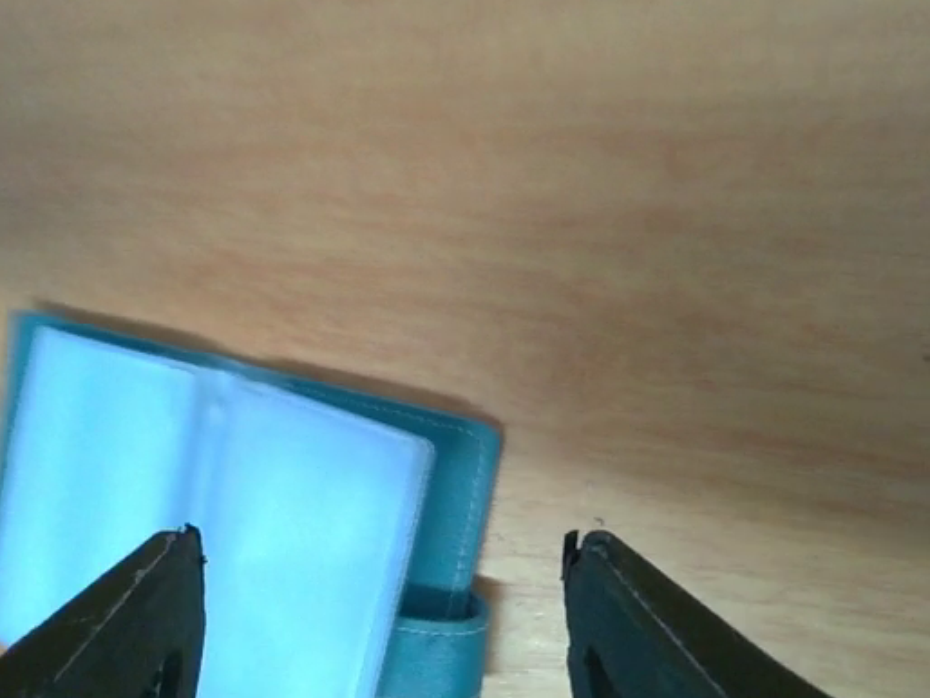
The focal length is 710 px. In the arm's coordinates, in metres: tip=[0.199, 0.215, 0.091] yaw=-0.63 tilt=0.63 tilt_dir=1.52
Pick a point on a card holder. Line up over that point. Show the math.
Card holder: pixel (245, 451)
Spot straight below the gripper: (510, 478)
Error right in the picture ~ -0.064 m
Error up in the picture ~ 0.005 m
Picture right, in the arm's axes = (cos(yaw), sin(yaw)) = (cos(-0.63), sin(-0.63)) = (0.808, -0.589)
Picture up, in the arm's axes = (-sin(yaw), cos(yaw)) = (0.589, 0.808)
Move = error right * picture right + error up * picture up = -0.064 * (0.808, -0.589) + 0.005 * (0.589, 0.808) = (-0.049, 0.042) m
New position = tip + move = (0.199, 0.215) + (-0.049, 0.042) = (0.150, 0.257) m
Distance to move = sqrt((-0.049)**2 + 0.042**2) = 0.065 m
Lined up before the move (within 0.02 m)? 0.065 >= 0.02, so no
